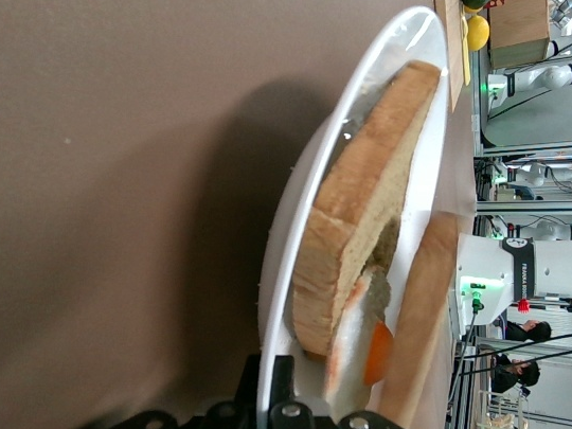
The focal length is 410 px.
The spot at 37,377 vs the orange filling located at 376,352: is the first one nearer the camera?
Yes
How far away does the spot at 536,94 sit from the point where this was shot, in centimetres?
Approx. 229.8 centimetres
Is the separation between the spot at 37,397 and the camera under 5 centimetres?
No
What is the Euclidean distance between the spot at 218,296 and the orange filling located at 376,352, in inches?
Approx. 3.2 inches
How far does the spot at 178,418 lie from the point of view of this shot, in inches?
Approx. 5.5 inches
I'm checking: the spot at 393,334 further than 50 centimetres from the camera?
No
